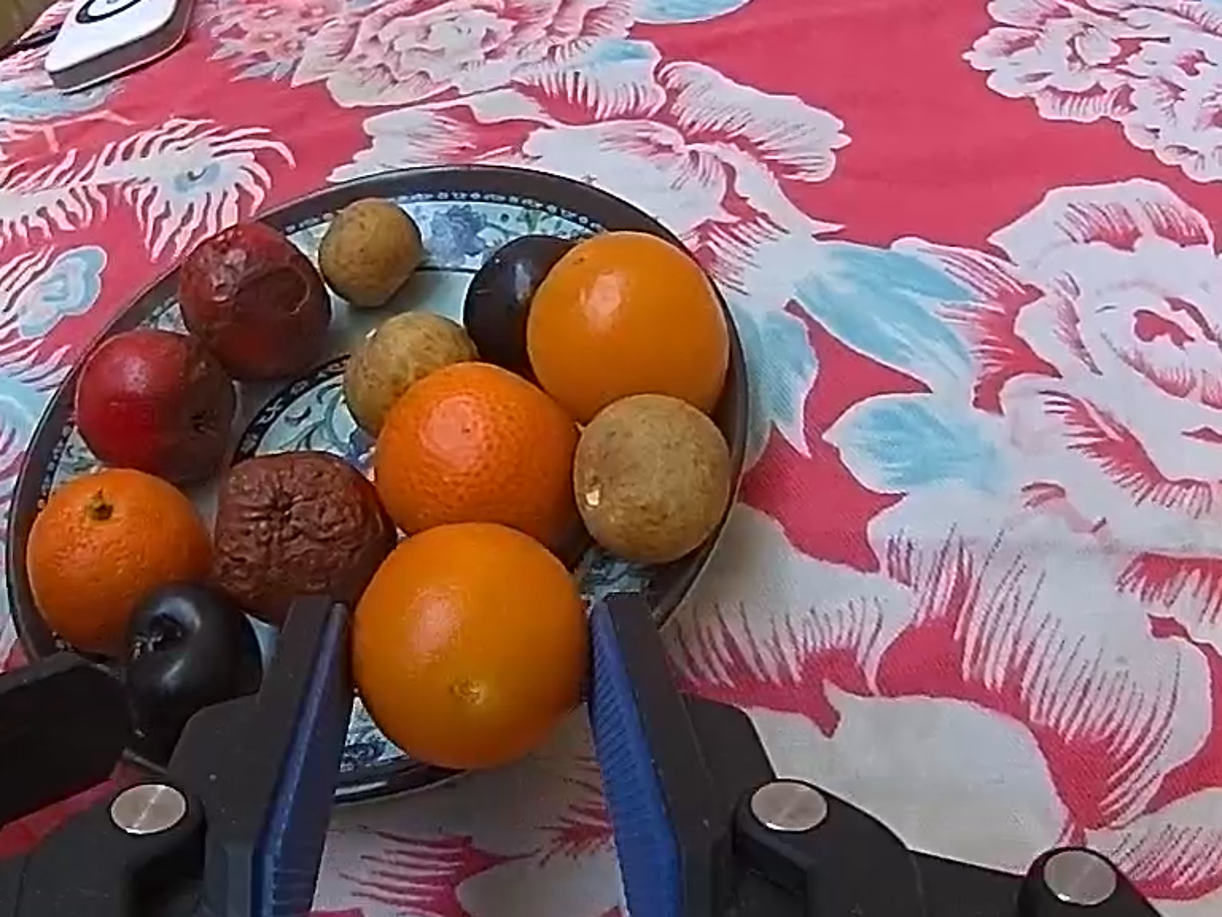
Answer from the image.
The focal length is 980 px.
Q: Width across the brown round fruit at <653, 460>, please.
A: 0.9 inches
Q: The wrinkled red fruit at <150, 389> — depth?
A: 7.0 inches
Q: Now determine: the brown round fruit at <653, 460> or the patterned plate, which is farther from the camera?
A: the patterned plate
